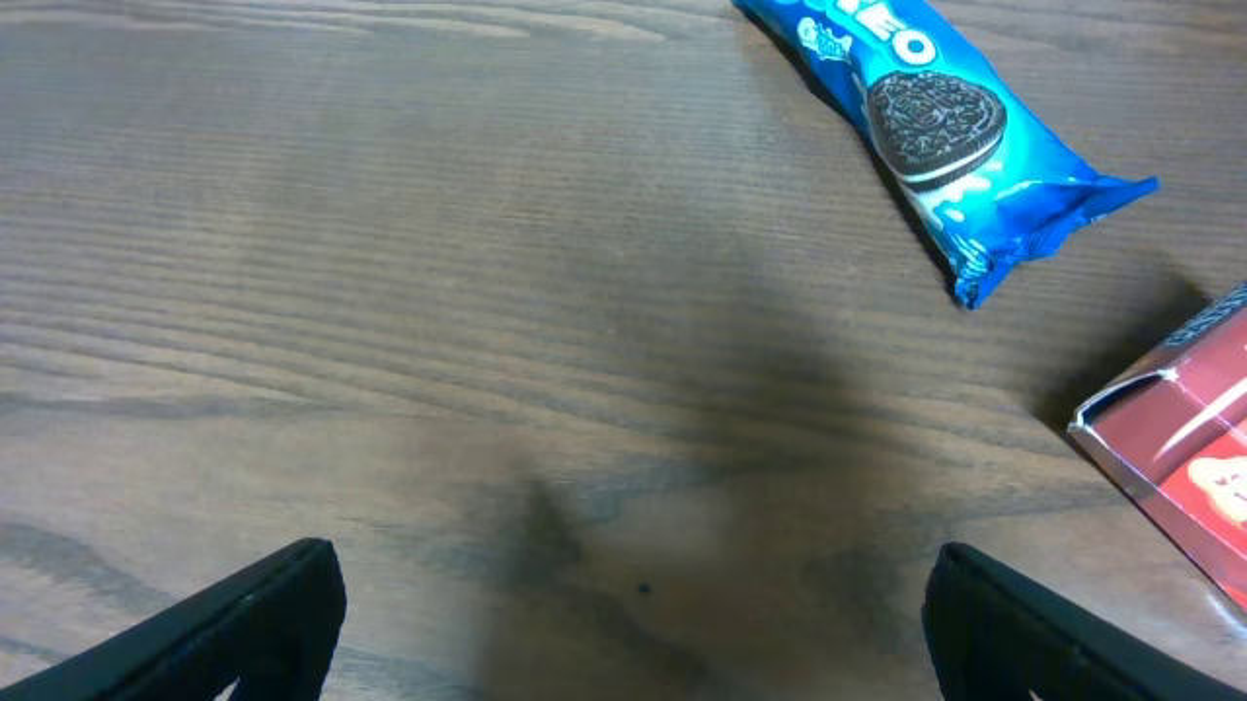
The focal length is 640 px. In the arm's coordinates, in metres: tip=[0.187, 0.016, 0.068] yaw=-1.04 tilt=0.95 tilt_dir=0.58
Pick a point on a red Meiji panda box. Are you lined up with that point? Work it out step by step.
Red Meiji panda box: at (1158, 429)
Where the gripper would land if lowered vertically: (642, 623)
Gap right in the image: about 0.121 m
Gap up in the image: about 0.039 m
Image right, in the arm's axes = (cos(yaw), sin(yaw)) = (cos(-1.04), sin(-1.04)) = (0.506, -0.862)
Image up, in the arm's axes = (-sin(yaw), cos(yaw)) = (0.862, 0.506)
Move = gap right * image right + gap up * image up = 0.121 * (0.506, -0.862) + 0.039 * (0.862, 0.506) = (0.095, -0.085) m
Goal = tip + move = (0.187, 0.016) + (0.095, -0.085) = (0.282, -0.069) m
Length of the move = sqrt(0.095^2 + (-0.085)^2) = 0.127 m
Lined up (within 0.02 m)? 0.127 >= 0.02, so no
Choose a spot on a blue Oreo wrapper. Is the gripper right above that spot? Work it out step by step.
Blue Oreo wrapper: at (1002, 191)
Where the gripper would land if lowered vertically: (642, 623)
Gap right in the image: about 0.105 m
Gap up in the image: about 0.112 m
Image right, in the arm's axes = (cos(yaw), sin(yaw)) = (cos(-1.04), sin(-1.04)) = (0.506, -0.862)
Image up, in the arm's axes = (-sin(yaw), cos(yaw)) = (0.862, 0.506)
Move = gap right * image right + gap up * image up = 0.105 * (0.506, -0.862) + 0.112 * (0.862, 0.506) = (0.150, -0.034) m
Goal = tip + move = (0.187, 0.016) + (0.150, -0.034) = (0.337, -0.018) m
Length of the move = sqrt(0.150^2 + (-0.034)^2) = 0.154 m
Lined up (within 0.02 m)? 0.154 >= 0.02, so no
